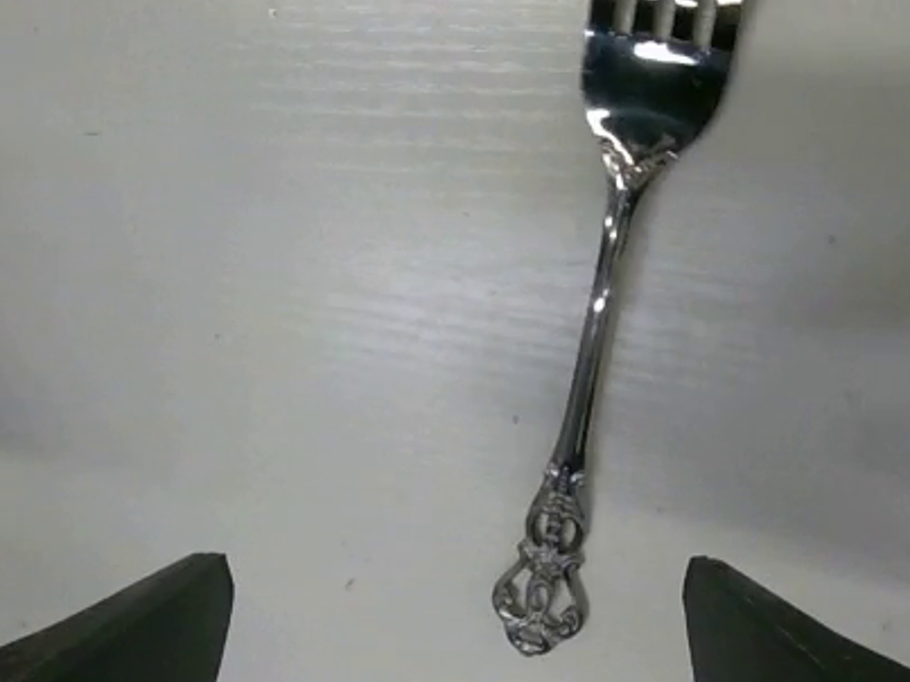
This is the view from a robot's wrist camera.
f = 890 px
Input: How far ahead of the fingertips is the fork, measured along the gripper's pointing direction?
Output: 7.9 centimetres
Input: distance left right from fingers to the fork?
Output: Right 3.6 centimetres
